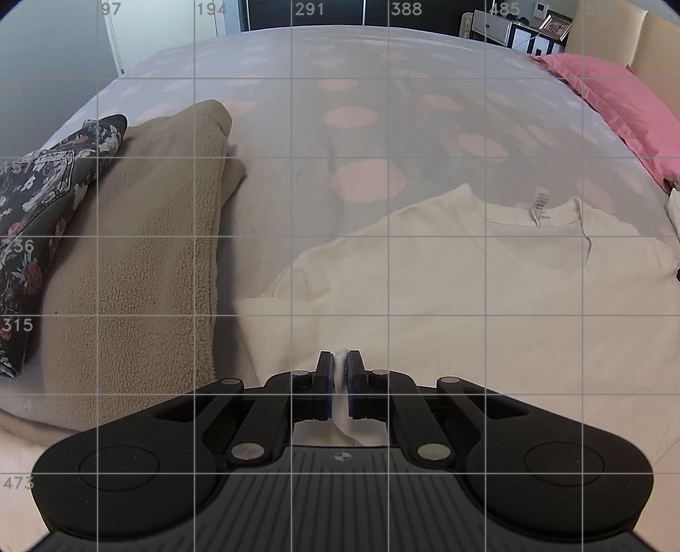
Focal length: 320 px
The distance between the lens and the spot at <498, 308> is 214 mm.
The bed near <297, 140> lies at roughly 338 mm from the camera.
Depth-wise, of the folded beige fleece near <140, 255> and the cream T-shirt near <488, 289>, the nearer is the folded beige fleece.
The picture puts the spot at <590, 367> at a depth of 184 mm.
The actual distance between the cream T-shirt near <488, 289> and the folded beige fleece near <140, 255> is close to 235 mm.
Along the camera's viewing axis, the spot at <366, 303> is 210 mm out.
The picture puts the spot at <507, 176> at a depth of 324 mm.
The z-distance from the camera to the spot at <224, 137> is 242 mm.
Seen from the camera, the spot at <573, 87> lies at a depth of 703 mm.
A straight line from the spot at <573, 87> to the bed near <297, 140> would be 1040 mm long.
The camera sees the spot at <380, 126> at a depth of 369 mm.
